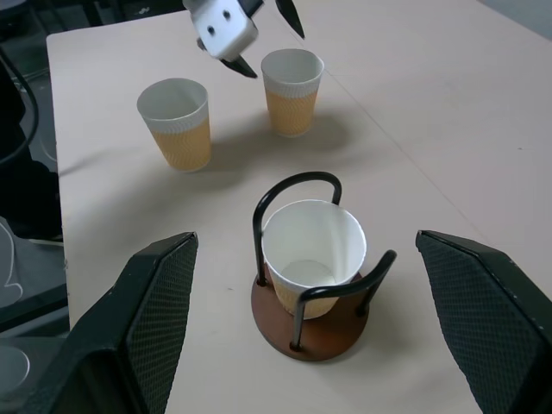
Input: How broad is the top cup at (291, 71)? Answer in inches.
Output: Best guess: 2.3 inches.
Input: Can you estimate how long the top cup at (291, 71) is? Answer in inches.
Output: 4.0 inches, roughly.
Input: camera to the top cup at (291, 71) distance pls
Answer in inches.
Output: Maybe 15.9 inches.
